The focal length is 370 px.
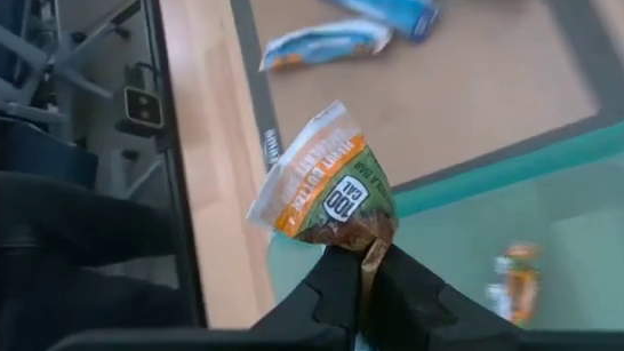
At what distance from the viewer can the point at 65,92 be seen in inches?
71.14

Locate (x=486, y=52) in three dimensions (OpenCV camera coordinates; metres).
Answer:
(0.139, -0.098, 0.287)

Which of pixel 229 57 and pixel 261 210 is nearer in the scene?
pixel 261 210

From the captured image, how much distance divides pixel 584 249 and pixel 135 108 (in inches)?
17.35

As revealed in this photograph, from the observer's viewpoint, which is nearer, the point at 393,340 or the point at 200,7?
the point at 393,340

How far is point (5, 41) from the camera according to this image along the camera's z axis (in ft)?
5.362

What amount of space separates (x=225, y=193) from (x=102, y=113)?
4.954 ft

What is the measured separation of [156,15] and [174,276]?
1.086ft

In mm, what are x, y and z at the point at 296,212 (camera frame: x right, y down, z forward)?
(-4, 9, 93)

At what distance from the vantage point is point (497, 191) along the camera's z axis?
10.59 inches

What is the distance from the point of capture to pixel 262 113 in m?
0.389

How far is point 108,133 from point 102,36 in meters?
0.627

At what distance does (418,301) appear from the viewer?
6.6cm

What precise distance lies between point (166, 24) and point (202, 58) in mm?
92

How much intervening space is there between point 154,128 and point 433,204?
0.320 meters

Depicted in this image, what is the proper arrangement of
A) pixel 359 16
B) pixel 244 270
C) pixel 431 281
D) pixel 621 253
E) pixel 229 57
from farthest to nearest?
pixel 229 57 > pixel 244 270 > pixel 359 16 > pixel 621 253 > pixel 431 281

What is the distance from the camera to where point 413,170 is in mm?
303

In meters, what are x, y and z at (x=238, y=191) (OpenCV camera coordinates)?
(-0.077, 0.017, 0.392)

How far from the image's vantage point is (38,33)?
1.953 m

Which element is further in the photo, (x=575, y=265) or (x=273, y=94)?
(x=273, y=94)

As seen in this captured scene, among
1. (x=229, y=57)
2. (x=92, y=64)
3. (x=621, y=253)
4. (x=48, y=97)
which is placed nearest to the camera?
(x=621, y=253)

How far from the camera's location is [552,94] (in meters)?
0.260

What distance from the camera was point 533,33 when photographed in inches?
10.70
